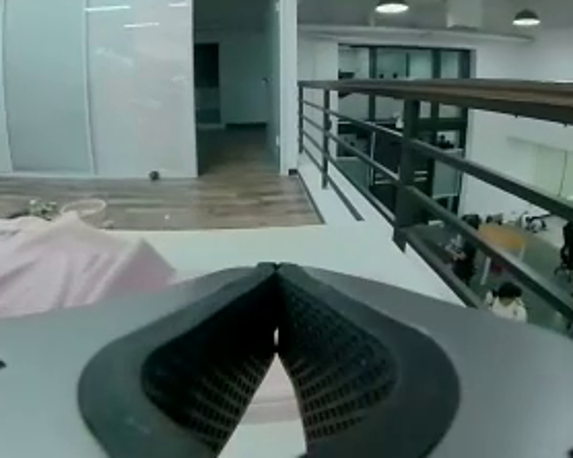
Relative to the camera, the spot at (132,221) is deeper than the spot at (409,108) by one hundred nineteen centimetres.
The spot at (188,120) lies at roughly two hundred eighty-one centimetres from the camera.
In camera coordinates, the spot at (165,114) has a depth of two hundred seventy-five centimetres.
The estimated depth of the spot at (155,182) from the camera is two hundred ninety-one centimetres.
